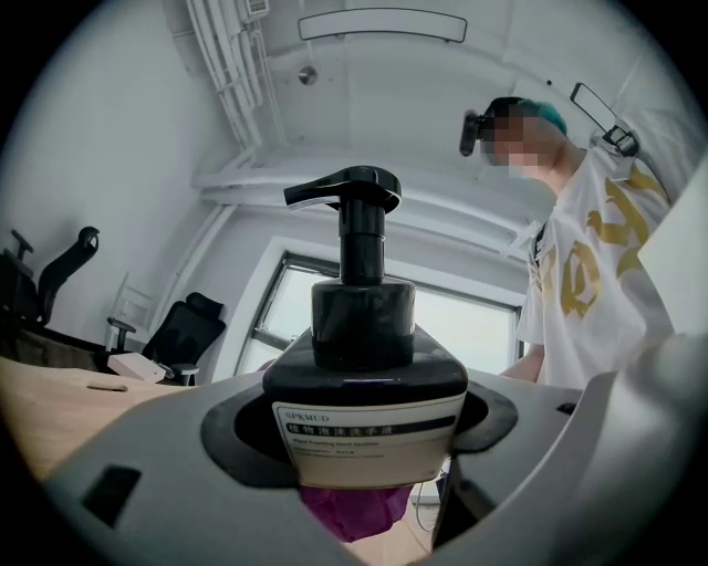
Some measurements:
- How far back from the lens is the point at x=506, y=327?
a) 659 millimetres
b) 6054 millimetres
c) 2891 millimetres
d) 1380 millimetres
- d)
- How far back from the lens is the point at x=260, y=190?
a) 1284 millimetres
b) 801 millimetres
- a)
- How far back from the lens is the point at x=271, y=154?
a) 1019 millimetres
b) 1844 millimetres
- b)
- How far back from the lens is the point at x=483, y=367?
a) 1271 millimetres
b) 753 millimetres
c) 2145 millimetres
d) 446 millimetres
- a)
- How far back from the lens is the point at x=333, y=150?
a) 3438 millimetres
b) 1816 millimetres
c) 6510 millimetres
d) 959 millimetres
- b)
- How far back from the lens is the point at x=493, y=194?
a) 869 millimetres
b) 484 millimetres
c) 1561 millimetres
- c)
